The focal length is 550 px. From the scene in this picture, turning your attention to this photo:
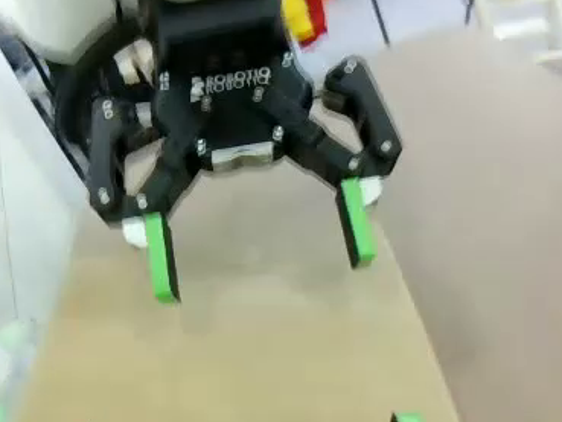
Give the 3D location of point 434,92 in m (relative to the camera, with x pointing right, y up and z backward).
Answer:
(0.174, 0.136, -0.603)

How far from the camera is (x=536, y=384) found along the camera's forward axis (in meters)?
0.282

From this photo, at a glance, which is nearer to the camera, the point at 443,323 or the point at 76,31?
the point at 76,31

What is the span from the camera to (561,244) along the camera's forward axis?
0.359 meters

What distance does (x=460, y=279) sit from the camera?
0.370 metres

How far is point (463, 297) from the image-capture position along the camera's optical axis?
1.171 feet

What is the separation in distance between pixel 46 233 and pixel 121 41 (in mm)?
1457

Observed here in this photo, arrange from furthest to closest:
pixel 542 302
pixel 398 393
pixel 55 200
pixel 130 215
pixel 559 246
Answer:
pixel 55 200 > pixel 559 246 > pixel 542 302 > pixel 130 215 > pixel 398 393

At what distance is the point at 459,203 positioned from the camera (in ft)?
1.430

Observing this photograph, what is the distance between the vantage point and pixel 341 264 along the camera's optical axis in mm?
306

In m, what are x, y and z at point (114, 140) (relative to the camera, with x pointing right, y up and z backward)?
(-0.080, 0.035, -0.260)

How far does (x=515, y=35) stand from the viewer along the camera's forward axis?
7.114 ft

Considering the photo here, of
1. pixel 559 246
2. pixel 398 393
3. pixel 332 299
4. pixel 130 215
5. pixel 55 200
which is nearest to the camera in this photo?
pixel 398 393

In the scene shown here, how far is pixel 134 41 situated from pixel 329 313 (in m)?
0.183

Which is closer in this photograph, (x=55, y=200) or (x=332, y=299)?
(x=332, y=299)

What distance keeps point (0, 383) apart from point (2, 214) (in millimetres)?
941

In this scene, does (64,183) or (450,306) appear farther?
(64,183)

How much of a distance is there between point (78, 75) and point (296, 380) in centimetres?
20.8

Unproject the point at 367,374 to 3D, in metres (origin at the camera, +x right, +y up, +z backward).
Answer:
(0.039, -0.070, -0.231)

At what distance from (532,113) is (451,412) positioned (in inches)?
15.29

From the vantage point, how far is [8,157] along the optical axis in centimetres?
147.8

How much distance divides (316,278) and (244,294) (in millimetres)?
44

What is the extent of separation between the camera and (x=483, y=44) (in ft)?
2.181
